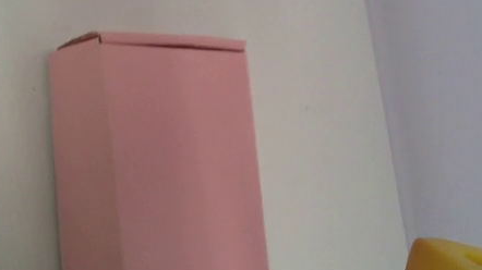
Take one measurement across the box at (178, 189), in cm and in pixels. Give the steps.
True span ≈ 10.9 cm
Endpoints: (57, 200), (259, 183)
Span in pixels = √((259 - 57)² + (200 - 183)²) = 203 px
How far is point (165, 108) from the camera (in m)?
0.195
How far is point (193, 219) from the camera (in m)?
0.200
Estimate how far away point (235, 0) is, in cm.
32.0
